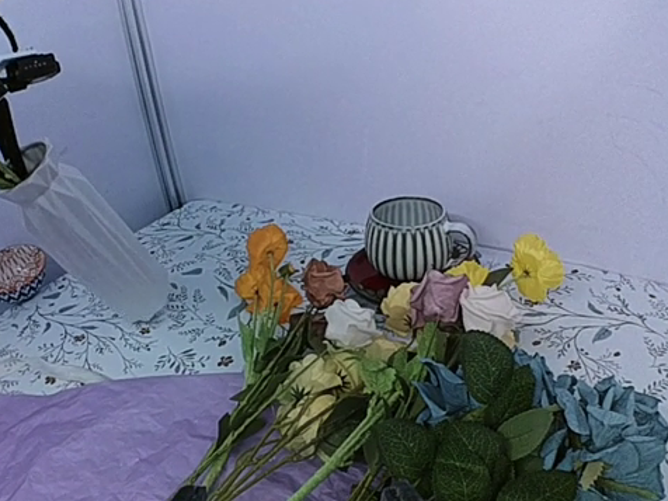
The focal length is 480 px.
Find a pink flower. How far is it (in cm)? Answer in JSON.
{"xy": [435, 296], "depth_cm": 32.7}
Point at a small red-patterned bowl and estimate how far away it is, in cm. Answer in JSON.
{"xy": [11, 275], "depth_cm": 69.7}
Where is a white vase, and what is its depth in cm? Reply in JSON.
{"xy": [70, 221], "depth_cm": 42.7}
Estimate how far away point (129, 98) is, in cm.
82.4
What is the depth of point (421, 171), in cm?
60.1
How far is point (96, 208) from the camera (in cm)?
44.8
